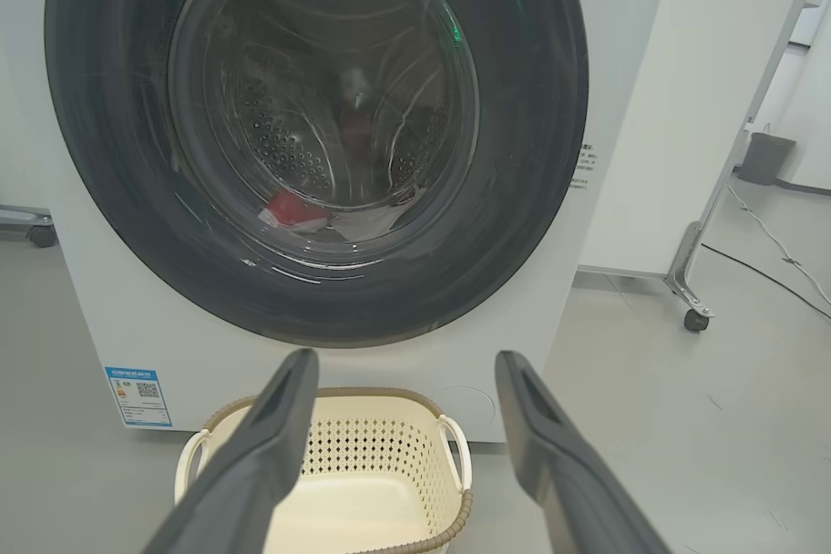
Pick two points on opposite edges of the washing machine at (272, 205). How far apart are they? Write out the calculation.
True span ≈ 56.6 cm
Edge pixels: (50, 205), (593, 205)
Apparent span = 593 − 50 = 543 px
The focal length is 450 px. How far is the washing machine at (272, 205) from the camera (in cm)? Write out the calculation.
Depth = focal length × true span / apparent span = 450 × 56.6 / 543 = 46.9 cm
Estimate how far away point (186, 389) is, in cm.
58.1
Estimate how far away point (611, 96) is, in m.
0.41
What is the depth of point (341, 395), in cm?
55.8
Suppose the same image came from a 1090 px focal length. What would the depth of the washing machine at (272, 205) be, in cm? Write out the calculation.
Depth = focal length × true span / apparent span = 1090 × 56.6 / 543 = 113.6 cm
